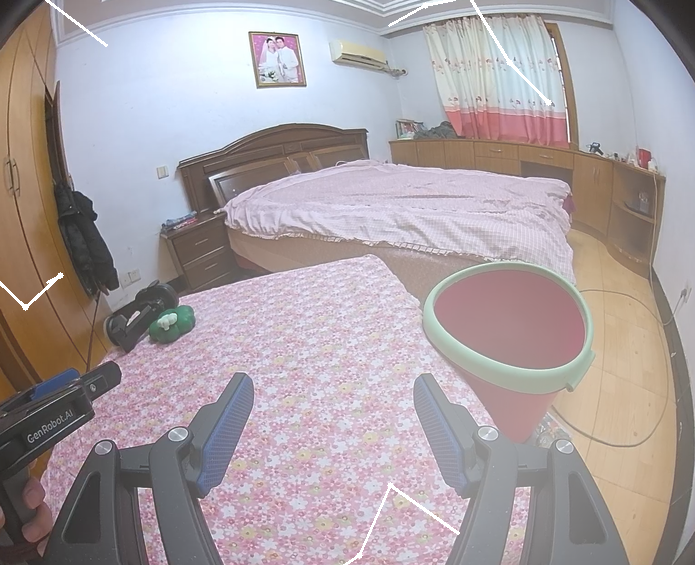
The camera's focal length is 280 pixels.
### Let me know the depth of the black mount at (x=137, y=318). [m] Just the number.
0.404

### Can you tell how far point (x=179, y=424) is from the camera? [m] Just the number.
0.240

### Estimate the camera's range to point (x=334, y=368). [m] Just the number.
0.301

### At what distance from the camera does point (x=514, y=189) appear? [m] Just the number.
1.295

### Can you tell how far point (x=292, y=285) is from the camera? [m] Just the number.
0.505

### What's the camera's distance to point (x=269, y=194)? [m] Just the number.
1.850

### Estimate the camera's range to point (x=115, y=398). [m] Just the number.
0.273

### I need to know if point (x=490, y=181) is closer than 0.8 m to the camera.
Nope.

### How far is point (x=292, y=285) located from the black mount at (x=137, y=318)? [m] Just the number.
0.301

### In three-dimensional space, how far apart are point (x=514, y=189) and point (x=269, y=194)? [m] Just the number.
1.557

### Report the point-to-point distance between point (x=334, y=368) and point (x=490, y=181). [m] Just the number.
1.732

